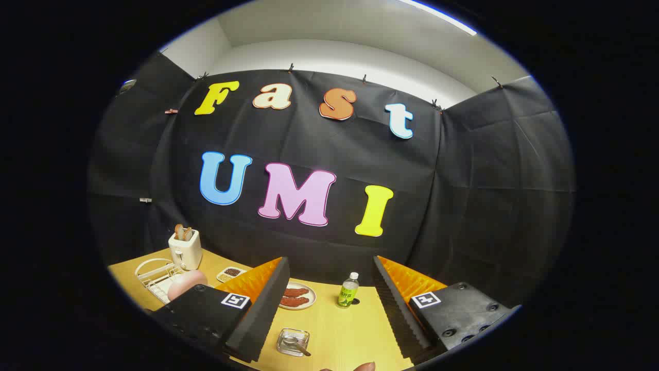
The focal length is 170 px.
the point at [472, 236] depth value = 61.0 cm
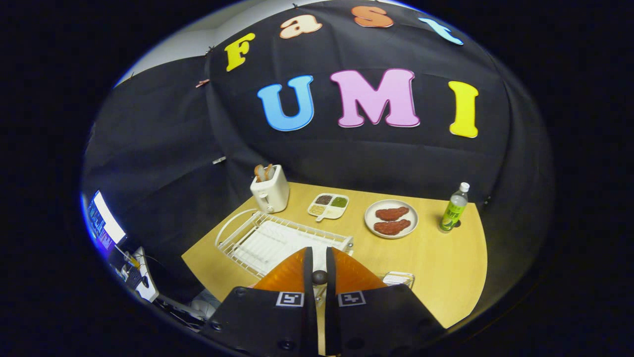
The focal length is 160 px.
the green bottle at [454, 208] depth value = 37.5 cm
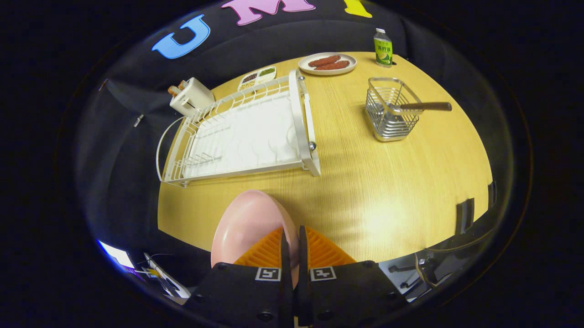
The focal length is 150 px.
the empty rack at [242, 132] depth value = 35.0 cm
